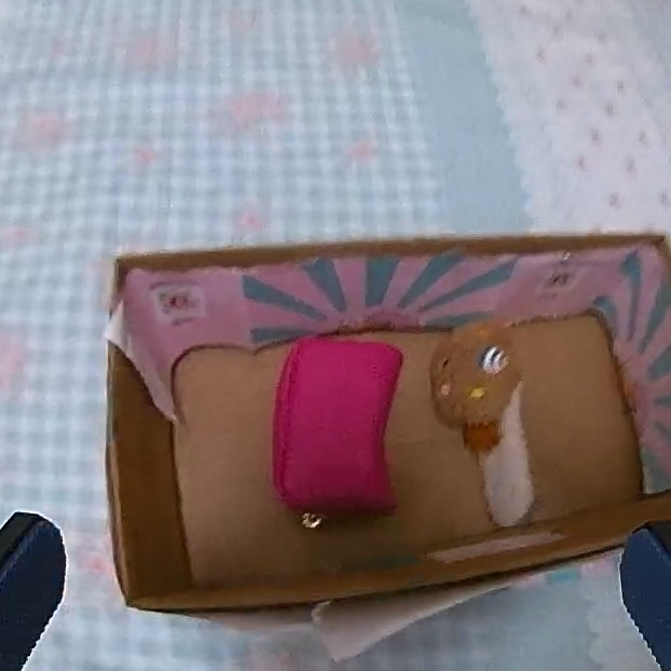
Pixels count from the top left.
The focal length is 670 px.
Query: False or true: from the camera, it is false that the brown plush toy is right of the magenta pouch?
Result: false
Query: Suppose a sheet of paper hides the photo's right half. Would most of the brown plush toy be hidden?
Result: yes
Query: If the image centre were the origin and the x-axis pointed right, would the open cardboard box at (x=144, y=492)'s x value be positive or negative?
Result: negative
